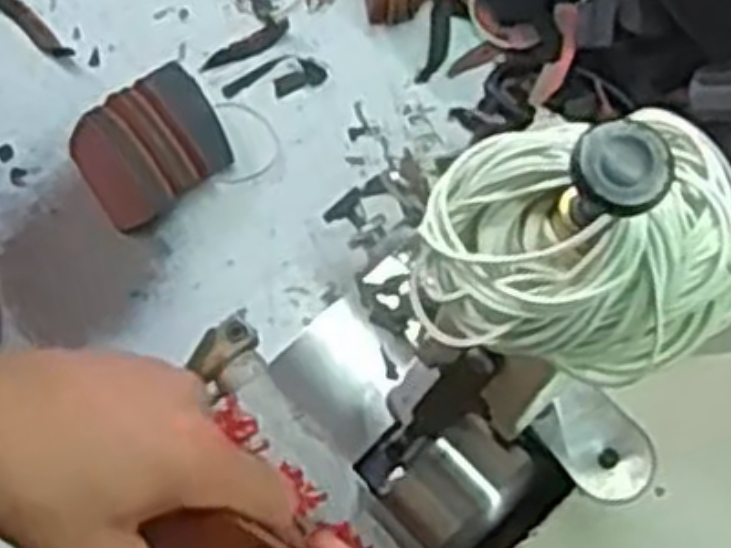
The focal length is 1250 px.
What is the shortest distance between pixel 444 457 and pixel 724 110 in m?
0.264

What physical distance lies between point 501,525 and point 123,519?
16.0cm

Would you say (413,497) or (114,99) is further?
(114,99)

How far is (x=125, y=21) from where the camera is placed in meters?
0.704

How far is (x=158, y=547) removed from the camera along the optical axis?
0.415 metres

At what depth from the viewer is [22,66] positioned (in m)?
0.688

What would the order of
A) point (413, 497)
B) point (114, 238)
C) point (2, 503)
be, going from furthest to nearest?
point (114, 238), point (413, 497), point (2, 503)

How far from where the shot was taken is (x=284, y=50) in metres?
0.704

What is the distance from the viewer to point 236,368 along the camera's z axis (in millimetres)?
506

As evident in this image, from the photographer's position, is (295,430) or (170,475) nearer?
(170,475)

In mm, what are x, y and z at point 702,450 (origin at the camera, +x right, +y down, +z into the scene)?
(131, 69, 499)

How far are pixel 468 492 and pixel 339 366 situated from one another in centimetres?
7.1

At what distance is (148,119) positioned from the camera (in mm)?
671

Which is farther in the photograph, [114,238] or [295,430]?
[114,238]

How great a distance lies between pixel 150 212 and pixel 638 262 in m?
0.398

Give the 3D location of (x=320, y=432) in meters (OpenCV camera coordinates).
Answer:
(-0.018, 0.063, 0.493)

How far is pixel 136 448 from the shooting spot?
0.389 metres

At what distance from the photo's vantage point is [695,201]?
0.330m

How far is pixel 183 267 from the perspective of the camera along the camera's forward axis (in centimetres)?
66.1

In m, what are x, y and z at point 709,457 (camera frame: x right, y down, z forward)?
(0.134, 0.072, 0.499)

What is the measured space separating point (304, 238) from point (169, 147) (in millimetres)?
88

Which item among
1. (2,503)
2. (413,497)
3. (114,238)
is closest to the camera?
(2,503)

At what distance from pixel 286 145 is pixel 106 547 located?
13.31 inches
